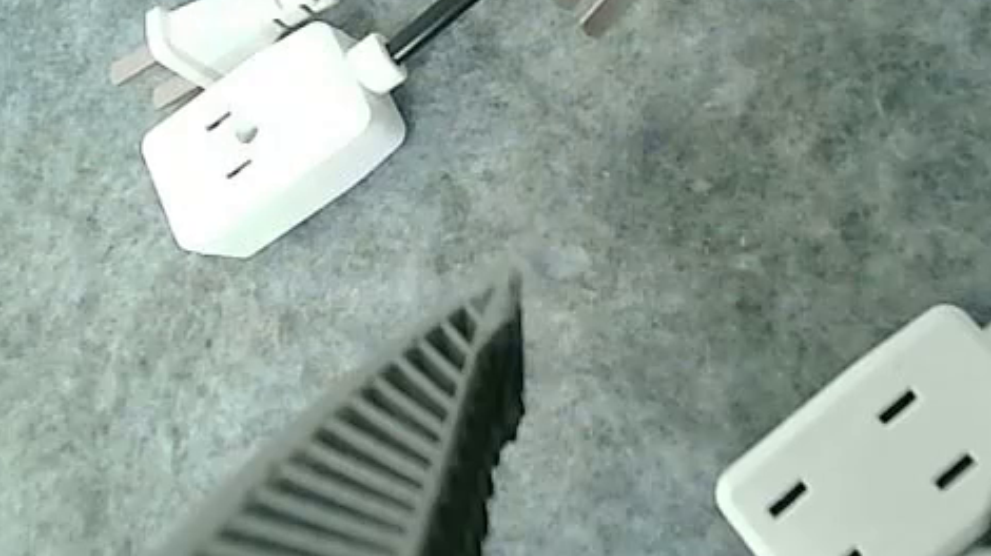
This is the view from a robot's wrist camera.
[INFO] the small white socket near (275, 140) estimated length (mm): 55
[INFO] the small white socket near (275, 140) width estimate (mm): 33
